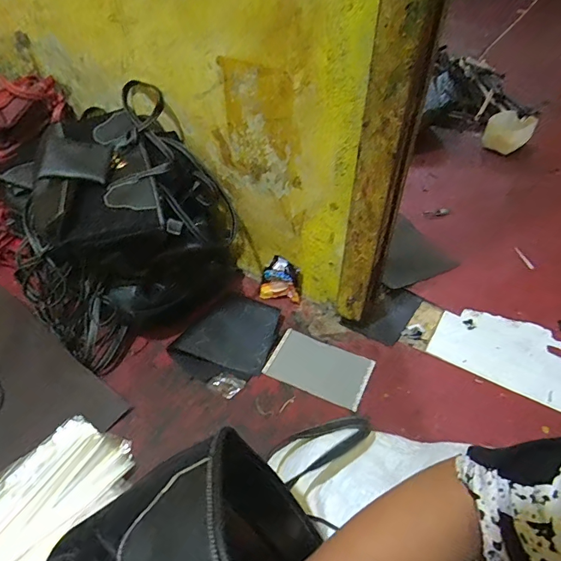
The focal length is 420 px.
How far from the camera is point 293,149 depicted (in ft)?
2.68

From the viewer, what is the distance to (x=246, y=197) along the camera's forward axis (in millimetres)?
964

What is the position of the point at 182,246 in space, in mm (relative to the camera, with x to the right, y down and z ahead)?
(-202, -70, 862)

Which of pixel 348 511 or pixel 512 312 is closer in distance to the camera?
pixel 348 511

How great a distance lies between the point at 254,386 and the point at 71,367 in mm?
372

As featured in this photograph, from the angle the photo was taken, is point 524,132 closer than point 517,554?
No

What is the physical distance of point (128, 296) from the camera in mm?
860

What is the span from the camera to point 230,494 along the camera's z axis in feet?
1.30

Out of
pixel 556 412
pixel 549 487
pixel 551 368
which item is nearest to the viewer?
pixel 549 487

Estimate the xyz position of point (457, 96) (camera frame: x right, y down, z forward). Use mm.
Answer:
(846, -880, 1996)

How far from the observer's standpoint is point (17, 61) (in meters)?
1.14

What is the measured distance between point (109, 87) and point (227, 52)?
397 millimetres

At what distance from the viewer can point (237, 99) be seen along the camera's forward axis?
0.82 metres

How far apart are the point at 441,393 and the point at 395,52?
654 mm

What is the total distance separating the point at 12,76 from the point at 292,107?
0.94 meters

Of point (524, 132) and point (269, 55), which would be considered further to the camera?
point (524, 132)

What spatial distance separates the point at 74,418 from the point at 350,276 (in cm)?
60.5

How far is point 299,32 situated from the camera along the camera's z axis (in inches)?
26.60

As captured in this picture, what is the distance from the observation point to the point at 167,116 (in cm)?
95.0

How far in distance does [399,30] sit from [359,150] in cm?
18.6

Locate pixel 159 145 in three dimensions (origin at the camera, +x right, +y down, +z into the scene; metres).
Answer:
(-0.259, -0.287, 0.891)

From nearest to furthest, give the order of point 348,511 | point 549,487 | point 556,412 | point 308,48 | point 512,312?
1. point 549,487
2. point 348,511
3. point 308,48
4. point 556,412
5. point 512,312

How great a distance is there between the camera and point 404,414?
0.84 metres
